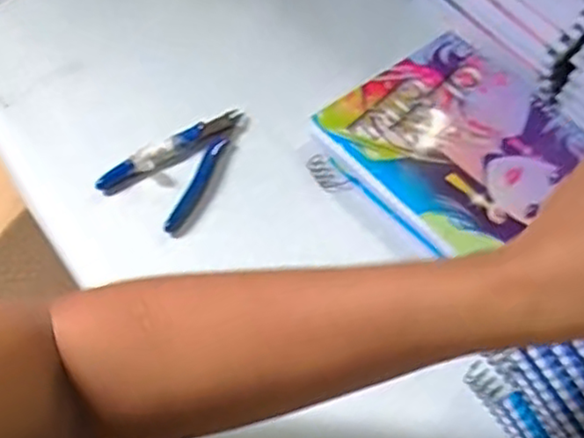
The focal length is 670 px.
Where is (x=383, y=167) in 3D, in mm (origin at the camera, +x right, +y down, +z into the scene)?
(63, -35, 493)

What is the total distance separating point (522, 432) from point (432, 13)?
1.217 feet

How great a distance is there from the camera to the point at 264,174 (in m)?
0.502

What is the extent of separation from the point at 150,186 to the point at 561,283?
0.318 m

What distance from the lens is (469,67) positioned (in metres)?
0.546

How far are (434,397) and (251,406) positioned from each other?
0.552 feet

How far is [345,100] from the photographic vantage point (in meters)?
0.522

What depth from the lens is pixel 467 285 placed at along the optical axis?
10.18 inches

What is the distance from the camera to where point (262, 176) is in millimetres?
501

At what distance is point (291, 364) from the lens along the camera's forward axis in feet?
0.874

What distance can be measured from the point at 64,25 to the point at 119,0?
0.174ft

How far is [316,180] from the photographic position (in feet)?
1.645

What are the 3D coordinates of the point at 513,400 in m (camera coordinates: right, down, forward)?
(0.126, 0.106, 0.390)

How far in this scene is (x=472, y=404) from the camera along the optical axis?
412 mm

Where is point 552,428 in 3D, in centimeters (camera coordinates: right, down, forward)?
(13.8, 11.3, 36.4)

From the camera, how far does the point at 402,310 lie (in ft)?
0.858

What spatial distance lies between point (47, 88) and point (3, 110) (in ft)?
0.129

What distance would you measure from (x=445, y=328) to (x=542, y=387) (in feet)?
0.454
